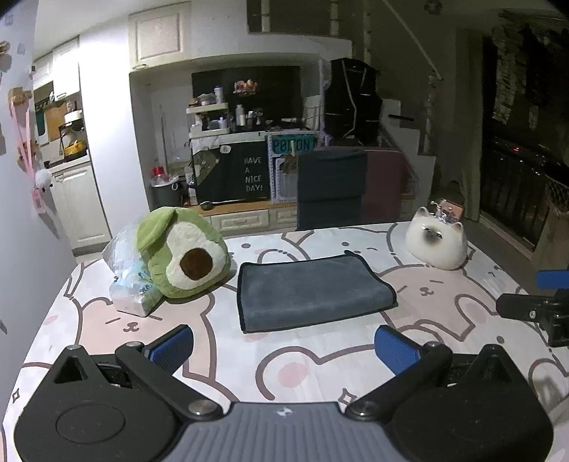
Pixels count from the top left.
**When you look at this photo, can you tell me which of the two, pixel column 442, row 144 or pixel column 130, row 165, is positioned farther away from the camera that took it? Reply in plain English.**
Of pixel column 442, row 144 and pixel column 130, row 165, the camera is farther from pixel column 442, row 144.

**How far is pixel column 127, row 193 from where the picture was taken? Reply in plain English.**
By my estimate, pixel column 127, row 193 is 6.6 ft from the camera.

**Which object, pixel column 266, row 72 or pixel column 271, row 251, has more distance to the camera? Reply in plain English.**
Of the pair pixel column 266, row 72 and pixel column 271, row 251, the one farther out is pixel column 266, row 72.

